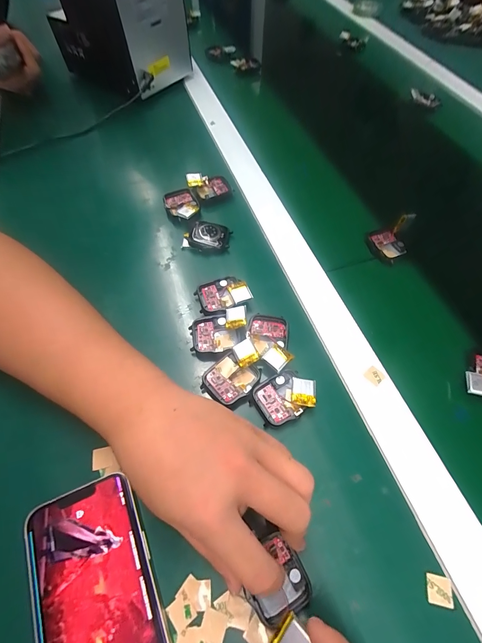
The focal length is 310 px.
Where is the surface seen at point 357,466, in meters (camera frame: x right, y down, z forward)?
(0.089, 0.111, 0.234)

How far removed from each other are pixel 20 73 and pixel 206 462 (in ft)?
2.043

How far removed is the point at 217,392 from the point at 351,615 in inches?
6.50

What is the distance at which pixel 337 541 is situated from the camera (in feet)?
0.696

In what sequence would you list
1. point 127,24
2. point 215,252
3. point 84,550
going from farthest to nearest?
1. point 127,24
2. point 215,252
3. point 84,550

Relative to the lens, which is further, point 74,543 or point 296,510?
point 74,543

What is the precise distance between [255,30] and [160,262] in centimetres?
118.6

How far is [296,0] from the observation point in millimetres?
785

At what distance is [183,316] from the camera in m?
0.300

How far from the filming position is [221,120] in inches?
18.44

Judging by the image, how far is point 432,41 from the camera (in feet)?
2.109

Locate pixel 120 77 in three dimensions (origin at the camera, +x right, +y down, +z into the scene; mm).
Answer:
(-202, -409, 515)

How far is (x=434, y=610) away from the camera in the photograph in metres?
0.194

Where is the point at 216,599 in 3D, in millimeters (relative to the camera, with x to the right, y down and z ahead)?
(-15, 178, 196)

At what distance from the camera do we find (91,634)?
183 millimetres

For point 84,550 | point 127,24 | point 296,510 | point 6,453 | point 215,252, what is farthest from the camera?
point 127,24

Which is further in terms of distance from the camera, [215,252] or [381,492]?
[215,252]

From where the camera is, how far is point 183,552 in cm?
20.7

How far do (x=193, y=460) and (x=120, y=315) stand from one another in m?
0.180

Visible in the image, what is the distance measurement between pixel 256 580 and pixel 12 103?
729mm

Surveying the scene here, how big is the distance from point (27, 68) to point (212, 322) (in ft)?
1.813

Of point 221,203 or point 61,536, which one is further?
point 221,203

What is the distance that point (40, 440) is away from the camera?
0.891 ft
